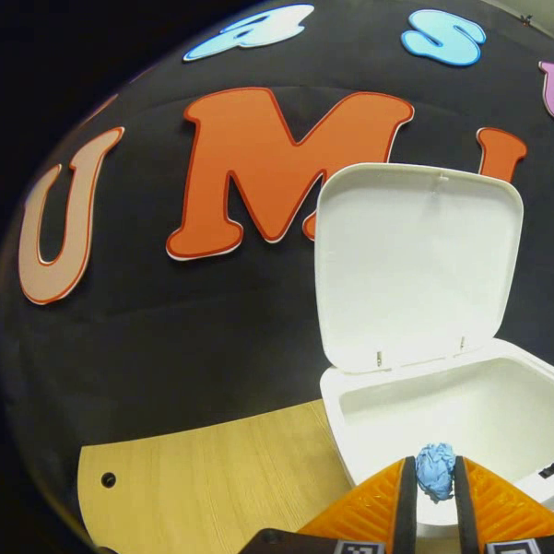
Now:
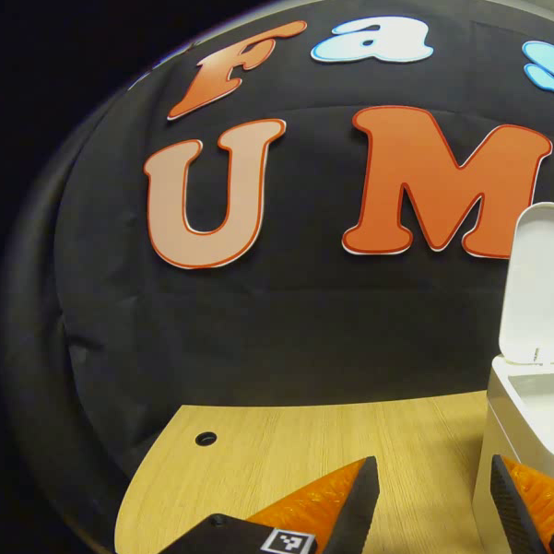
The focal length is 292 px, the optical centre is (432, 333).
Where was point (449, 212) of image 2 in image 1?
[284, 196]
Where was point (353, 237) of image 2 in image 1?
[177, 241]
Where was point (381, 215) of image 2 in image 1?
[205, 210]
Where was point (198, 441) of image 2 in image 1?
[104, 483]
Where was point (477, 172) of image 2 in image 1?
[318, 147]
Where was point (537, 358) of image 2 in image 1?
[382, 362]
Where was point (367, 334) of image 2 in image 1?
[214, 347]
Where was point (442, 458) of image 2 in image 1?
[328, 471]
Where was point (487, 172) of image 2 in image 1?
[329, 146]
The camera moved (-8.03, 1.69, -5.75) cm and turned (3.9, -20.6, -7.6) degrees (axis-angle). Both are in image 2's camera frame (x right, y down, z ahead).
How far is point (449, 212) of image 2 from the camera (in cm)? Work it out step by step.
Match in image 1: (284, 196)
Lens distortion: too large to triangulate
Estimated depth: about 47.7 cm
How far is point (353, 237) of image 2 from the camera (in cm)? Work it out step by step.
Match in image 1: (177, 241)
Lens distortion: too large to triangulate
Estimated depth: about 44.7 cm
